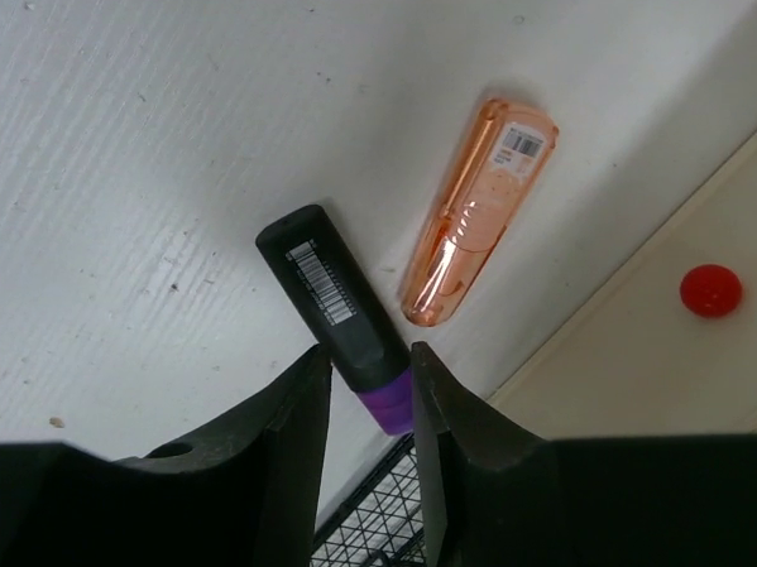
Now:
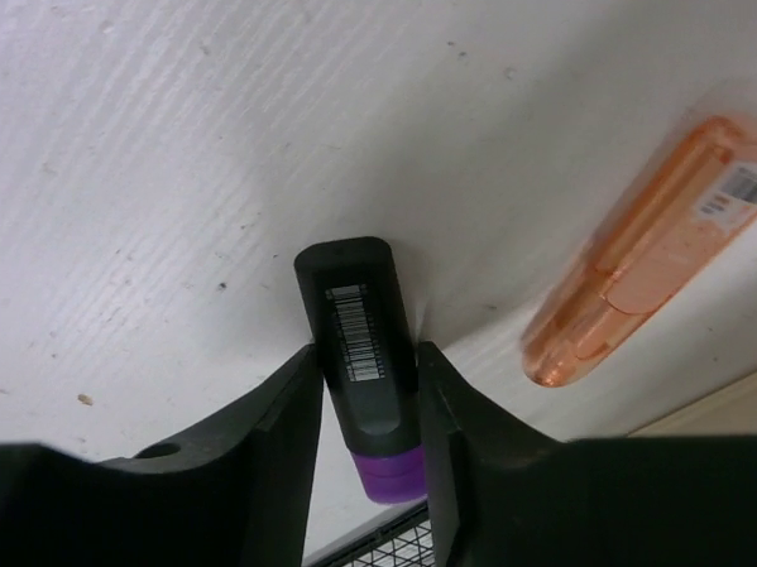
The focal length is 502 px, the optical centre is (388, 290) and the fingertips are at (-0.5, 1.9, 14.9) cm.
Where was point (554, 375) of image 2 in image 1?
[429, 315]
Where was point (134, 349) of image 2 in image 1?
[100, 361]
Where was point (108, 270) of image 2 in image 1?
[73, 290]
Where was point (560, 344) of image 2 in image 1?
[427, 286]
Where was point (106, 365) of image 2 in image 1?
[75, 383]
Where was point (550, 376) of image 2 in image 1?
[427, 317]
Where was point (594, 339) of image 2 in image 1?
[451, 277]
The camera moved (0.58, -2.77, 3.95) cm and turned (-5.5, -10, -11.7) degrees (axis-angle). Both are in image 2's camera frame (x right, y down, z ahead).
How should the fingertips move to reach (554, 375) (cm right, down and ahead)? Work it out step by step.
Same point in image 1: (429, 315)
Lens distortion: small
Without the rotation = (429, 315) rotated by (5.5, 10, 11.7) degrees = (518, 284)
Parallax in y = 284 - 375 = -91 px
Pixels from centre = 284 - 290 = -6 px
Depth = (focal length · move down - pixels from centre · move ahead) / parallax = (502 · (-2.77) - (-6) · 3.95) / (-91) = (-1390.54 - (-23.7)) / (-91) = -1366.84 / (-91) = 15.0 cm
Right of the camera = (x - centre x) · depth / focal length = (554 - 388) · 15.0 / 502 = 5.0 cm
Down from the camera = (y - centre y) · depth / focal length = (375 - 290) · 15.0 / 502 = 2.5 cm
From the fingertips = (right, down, depth) - fingertips = (5.0, 2.5, 15.0) - (-0.5, 1.9, 14.9) = (5.5, 0.6, 0.1) cm
If I closed now, would that point be between the fingertips? no
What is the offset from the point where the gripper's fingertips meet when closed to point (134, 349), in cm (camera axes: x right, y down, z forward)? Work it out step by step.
Same point in image 1: (100, 361)
Lens distortion: small
Without the rotation = (100, 361) rotated by (5.5, 10, 11.7) degrees = (204, 263)
Parallax in y = 263 - 349 = -86 px
Pixels from centre = 263 - 290 = -27 px
Depth = (focal length · move down - pixels from centre · move ahead) / parallax = (502 · (-2.77) - (-27) · 3.95) / (-86) = (-1390.54 - (-106.65)) / (-86) = -1283.89 / (-86) = 14.9 cm
Right of the camera = (x - centre x) · depth / focal length = (134 - 388) · 14.9 / 502 = -7.5 cm
Down from the camera = (y - centre y) · depth / focal length = (349 - 290) · 14.9 / 502 = 1.8 cm
From the fingertips = (right, down, depth) - fingertips = (-7.5, 1.8, 14.9) - (-0.5, 1.9, 14.9) = (-7.0, -0.1, 0.0) cm
If I closed now, would that point be between the fingertips? no
